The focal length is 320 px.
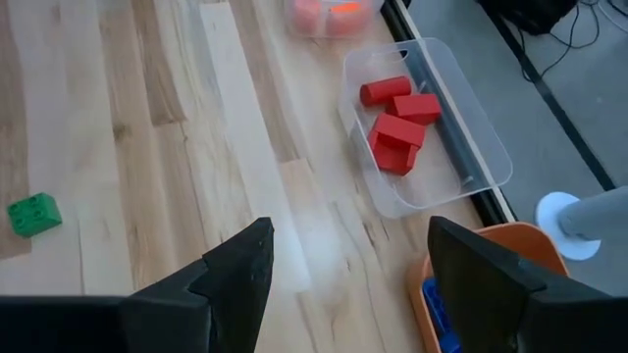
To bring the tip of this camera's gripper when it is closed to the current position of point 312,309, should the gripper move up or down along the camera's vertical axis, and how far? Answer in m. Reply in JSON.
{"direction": "down", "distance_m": 0.119}

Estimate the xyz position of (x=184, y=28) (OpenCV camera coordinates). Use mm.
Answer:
(-186, -209, 438)

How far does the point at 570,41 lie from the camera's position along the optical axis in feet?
6.007

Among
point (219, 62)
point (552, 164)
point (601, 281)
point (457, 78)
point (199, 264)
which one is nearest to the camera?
point (199, 264)

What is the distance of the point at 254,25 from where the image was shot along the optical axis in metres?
0.457

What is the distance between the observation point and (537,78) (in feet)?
5.483

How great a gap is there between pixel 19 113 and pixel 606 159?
210.7 centimetres

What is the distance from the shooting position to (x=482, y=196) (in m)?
0.395

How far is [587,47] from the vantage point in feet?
6.017

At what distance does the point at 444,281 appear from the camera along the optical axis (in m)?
0.092

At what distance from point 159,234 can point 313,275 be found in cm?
17.1

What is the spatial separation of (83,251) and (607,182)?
77.82 inches

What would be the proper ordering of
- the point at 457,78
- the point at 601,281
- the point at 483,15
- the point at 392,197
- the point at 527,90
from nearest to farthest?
the point at 392,197 < the point at 457,78 < the point at 601,281 < the point at 527,90 < the point at 483,15

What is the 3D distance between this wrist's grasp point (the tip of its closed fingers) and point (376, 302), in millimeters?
269

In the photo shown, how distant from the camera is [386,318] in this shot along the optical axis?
342 mm

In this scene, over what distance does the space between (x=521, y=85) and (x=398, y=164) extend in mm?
1639

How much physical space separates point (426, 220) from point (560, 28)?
2178 millimetres

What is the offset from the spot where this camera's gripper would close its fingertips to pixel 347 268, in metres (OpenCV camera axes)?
(0.022, 0.081, 0.246)

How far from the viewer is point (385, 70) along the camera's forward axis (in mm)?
460

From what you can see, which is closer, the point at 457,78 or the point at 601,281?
the point at 457,78

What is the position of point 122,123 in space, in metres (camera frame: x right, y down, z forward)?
(-0.235, -0.068, 0.377)

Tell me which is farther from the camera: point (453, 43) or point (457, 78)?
point (453, 43)

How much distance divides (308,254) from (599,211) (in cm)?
133.3

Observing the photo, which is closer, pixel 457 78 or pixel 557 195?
pixel 457 78

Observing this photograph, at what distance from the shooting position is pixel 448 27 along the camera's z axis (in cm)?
171.9

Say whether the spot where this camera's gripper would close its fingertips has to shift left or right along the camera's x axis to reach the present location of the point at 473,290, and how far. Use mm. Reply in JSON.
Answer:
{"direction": "right", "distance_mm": 28}

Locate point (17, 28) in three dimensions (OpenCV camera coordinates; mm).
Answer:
(-383, -191, 401)
